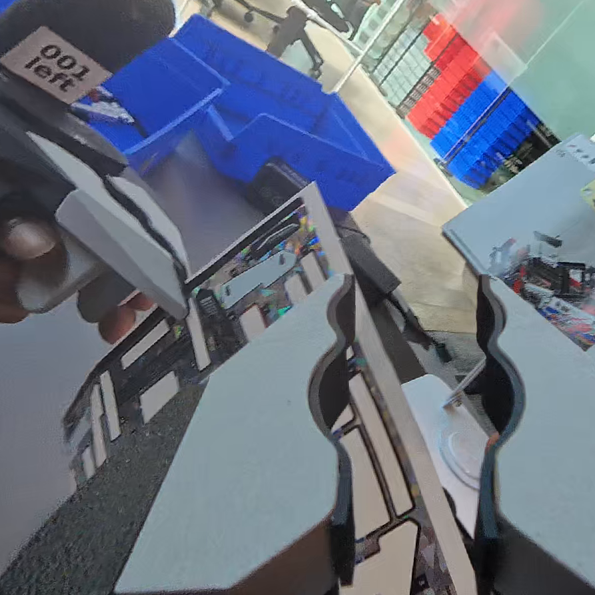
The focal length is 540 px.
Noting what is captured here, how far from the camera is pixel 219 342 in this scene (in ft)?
0.71

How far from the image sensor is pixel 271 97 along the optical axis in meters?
0.92

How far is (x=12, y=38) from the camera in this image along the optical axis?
0.30 metres

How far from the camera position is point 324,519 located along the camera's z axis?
0.07 meters

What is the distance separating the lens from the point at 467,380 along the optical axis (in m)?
0.59

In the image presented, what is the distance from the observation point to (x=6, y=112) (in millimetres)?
267

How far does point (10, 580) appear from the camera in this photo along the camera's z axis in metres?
0.08
